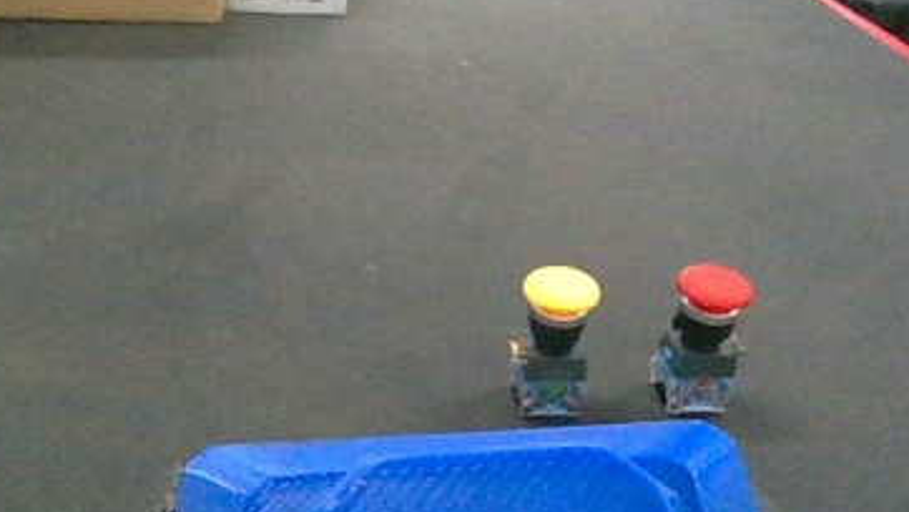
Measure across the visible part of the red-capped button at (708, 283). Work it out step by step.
True size ≈ 3.4 cm
Edges: (691, 266), (737, 312)
Size in the image = sqrt((737 - 691)^2 + (312 - 266)^2) = 65 px
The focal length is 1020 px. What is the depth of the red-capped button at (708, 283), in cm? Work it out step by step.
Depth = focal length * true size / size in the image = 1020 * 3.4 / 65 = 53.4 cm
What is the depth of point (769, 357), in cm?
60.9
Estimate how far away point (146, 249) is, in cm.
71.2
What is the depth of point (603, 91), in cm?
100.7
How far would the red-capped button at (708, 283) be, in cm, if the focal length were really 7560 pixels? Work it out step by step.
Depth = focal length * true size / size in the image = 7560 * 3.4 / 65 = 395.4 cm
